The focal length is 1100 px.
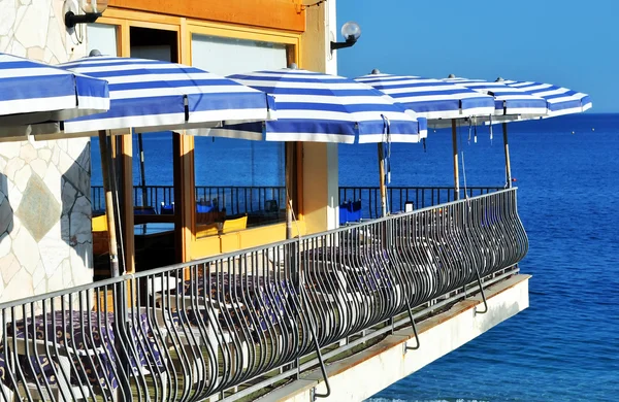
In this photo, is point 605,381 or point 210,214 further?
point 605,381

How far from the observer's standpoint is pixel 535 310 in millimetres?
40438

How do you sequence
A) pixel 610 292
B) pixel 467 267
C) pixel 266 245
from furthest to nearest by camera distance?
pixel 610 292, pixel 467 267, pixel 266 245

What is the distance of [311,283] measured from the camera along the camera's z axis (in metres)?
9.37

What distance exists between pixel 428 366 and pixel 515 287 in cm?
2225

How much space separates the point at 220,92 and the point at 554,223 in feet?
181

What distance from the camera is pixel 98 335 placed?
7.61 m

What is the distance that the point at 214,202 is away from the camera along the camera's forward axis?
12977mm

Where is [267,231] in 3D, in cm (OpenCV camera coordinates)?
(-53, 39, 1409)

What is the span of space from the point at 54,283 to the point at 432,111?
5100 mm

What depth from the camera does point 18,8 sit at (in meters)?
9.47

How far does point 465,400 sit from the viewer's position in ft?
102

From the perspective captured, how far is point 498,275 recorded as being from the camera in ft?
47.5

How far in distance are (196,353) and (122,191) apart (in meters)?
3.64

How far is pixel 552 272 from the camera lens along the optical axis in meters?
46.5

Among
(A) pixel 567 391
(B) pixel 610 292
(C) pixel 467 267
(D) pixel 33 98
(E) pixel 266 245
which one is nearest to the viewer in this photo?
(D) pixel 33 98

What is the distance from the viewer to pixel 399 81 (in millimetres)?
13836

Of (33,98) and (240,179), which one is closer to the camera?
(33,98)

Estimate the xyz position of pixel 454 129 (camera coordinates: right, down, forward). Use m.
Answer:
(2.03, -1.00, 15.44)

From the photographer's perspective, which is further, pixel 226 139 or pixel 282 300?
pixel 226 139

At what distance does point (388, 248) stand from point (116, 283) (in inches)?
167

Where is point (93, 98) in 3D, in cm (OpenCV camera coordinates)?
(-124, -59, 634)

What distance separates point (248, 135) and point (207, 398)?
2.90 m
